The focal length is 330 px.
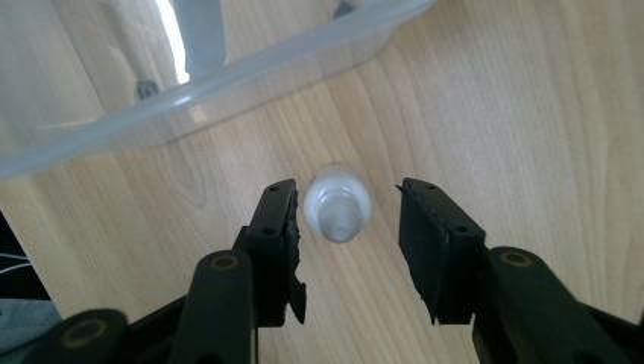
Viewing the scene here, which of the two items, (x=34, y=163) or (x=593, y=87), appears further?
(x=593, y=87)

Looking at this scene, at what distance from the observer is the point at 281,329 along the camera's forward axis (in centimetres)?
21.3

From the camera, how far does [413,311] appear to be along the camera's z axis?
209 millimetres

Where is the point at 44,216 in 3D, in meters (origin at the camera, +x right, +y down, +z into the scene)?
(-0.170, 0.021, 0.201)

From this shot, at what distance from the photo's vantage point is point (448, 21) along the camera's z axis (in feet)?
0.586

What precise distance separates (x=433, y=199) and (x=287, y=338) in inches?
6.60

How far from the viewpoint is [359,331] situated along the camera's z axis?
213mm

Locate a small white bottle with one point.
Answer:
(339, 205)

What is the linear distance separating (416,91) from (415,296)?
0.125m

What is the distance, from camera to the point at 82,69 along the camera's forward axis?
0.607 ft

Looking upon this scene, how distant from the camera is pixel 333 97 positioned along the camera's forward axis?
0.611 ft

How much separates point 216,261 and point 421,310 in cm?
17.7

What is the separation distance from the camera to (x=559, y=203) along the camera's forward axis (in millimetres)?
196

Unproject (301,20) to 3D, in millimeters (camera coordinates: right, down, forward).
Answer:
(-11, -88, 179)

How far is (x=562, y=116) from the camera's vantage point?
187mm

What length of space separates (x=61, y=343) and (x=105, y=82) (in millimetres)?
179

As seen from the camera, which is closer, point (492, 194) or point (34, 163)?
point (34, 163)

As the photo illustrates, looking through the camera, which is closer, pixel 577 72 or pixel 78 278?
pixel 577 72
